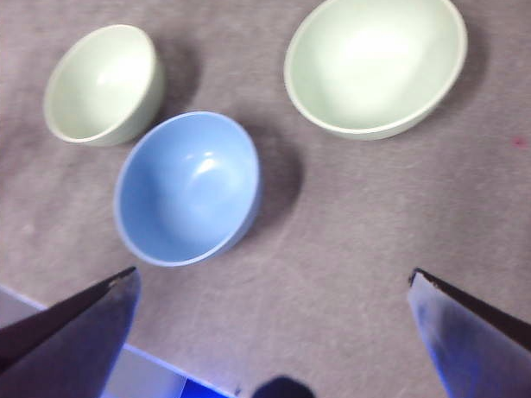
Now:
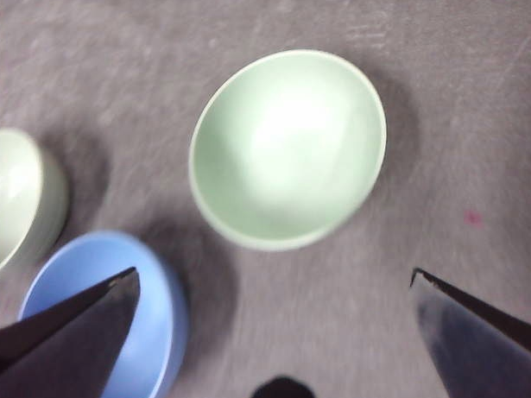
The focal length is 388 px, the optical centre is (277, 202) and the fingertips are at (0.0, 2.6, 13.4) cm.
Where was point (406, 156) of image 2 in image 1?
[470, 88]
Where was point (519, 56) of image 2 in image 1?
out of view
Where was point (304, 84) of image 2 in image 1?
[391, 14]
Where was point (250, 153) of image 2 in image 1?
[333, 71]
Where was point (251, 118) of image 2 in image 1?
[338, 41]
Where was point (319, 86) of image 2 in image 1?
[405, 17]
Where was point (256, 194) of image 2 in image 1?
[333, 104]
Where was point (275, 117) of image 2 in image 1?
[359, 44]
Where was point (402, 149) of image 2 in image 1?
[468, 82]
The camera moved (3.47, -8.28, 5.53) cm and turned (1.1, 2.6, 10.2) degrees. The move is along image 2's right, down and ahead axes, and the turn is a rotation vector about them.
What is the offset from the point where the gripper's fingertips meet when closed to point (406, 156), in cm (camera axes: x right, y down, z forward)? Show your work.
Same point in image 1: (470, 88)
Lens distortion: small
Without the rotation = (470, 88) rotated by (-1.1, -2.6, -10.2) degrees = (426, 68)
Shift in y = 68 - 156 = -88 px
Pixels from centre = 68 - 202 = -134 px
Depth = (focal length * move down - pixels from centre * move ahead) / shift = (388 * (-8.28) - (-134) * 5.53) / (-88) = (-3212.64 - (-741.02)) / (-88) = -2471.62 / (-88) = 28.1 cm
Right of the camera = (x - centre x) * depth / focal length = (406 - 277) * 28.1 / 388 = 9.3 cm
Down from the camera = (y - centre y) * depth / focal length = (156 - 202) * 28.1 / 388 = -3.3 cm
Offset = (right, down, depth) - fingertips = (9.3, -3.3, 28.1) - (0.0, 2.6, 13.4) = (9.3, -5.9, 14.7) cm
Is that point where the fingertips would close? no
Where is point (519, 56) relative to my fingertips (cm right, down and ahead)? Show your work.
Same point in image 1: out of view, so can't triangulate
Depth ~ 27.3 cm
Right of the camera = (x - centre x) * depth / focal length = (519 - 277) * 27.3 / 388 = 17.0 cm
Down from the camera = (y - centre y) * depth / focal length = (56 - 202) * 27.3 / 388 = -10.3 cm
Offset = (right, down, depth) - fingertips = (17.0, -10.3, 27.3) - (0.0, 2.6, 13.4) = (17.0, -12.9, 13.9) cm
Is that point where the fingertips would close? no
